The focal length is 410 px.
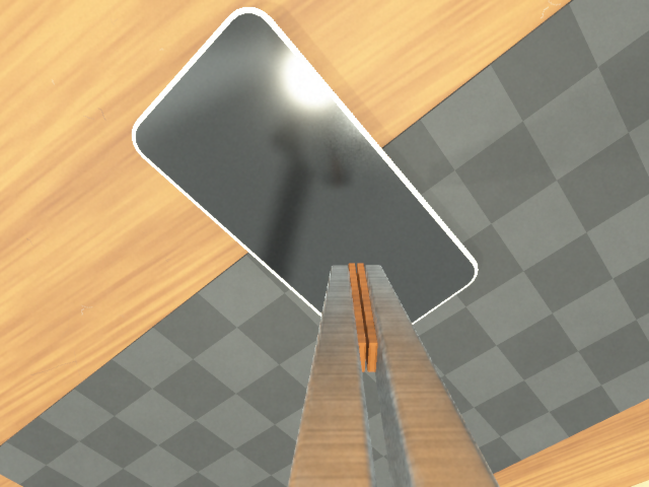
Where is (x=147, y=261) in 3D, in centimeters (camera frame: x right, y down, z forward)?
(-8.6, 0.9, 19.8)

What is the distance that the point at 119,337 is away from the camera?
21.7 cm

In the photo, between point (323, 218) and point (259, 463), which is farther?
point (259, 463)

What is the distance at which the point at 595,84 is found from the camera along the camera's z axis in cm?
16.6

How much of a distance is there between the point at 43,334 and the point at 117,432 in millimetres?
76

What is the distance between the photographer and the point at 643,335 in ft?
0.731

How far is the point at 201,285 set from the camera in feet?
0.672

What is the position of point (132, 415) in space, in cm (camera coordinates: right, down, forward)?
(-11.3, 10.1, 24.0)

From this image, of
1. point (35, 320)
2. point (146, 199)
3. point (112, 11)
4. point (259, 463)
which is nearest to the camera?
point (112, 11)

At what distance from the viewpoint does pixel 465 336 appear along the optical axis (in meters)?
0.220

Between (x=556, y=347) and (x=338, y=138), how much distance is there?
16.9 centimetres

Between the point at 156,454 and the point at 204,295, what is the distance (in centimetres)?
12.4

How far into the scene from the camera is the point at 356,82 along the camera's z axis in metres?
0.165

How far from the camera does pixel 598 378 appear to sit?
0.775ft

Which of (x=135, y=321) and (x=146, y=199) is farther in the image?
(x=135, y=321)

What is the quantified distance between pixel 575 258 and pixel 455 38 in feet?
0.396

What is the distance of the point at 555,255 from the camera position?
200 millimetres

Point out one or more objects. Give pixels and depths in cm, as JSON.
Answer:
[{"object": "phone", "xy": [295, 170], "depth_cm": 17.0}]
